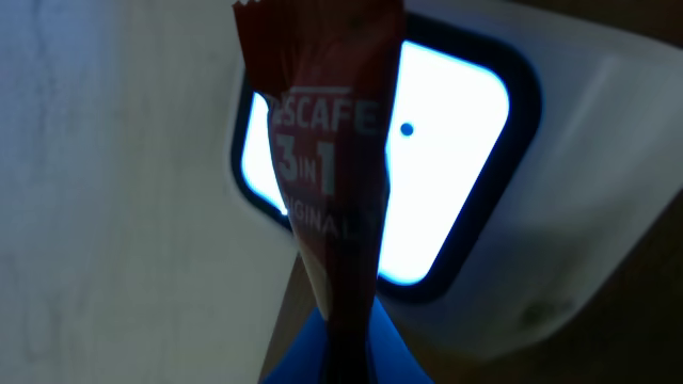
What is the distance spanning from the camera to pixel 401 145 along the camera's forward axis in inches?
3.67

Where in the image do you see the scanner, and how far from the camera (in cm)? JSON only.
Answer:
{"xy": [459, 192], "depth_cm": 8.7}

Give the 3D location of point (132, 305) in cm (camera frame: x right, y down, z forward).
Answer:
(-12.0, 6.4, 19.5)

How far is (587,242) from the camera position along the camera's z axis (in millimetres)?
87

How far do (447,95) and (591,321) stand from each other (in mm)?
101

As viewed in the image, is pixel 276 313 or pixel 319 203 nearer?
pixel 319 203

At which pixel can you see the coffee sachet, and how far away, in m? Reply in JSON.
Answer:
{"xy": [326, 160], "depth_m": 0.066}

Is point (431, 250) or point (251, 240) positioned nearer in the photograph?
point (431, 250)

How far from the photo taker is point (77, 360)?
0.192 m

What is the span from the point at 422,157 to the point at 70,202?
0.490ft

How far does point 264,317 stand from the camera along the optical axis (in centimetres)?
29.0

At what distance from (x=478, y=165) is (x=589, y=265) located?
0.153ft

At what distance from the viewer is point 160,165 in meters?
0.163

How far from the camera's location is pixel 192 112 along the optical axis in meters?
0.159

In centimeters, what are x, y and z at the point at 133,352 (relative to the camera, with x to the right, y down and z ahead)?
(-13.2, 10.0, 21.5)

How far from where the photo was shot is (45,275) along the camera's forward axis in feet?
0.516

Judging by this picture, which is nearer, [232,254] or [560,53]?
[560,53]

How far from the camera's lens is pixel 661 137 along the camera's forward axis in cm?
7.5

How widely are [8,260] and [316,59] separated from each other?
0.167m
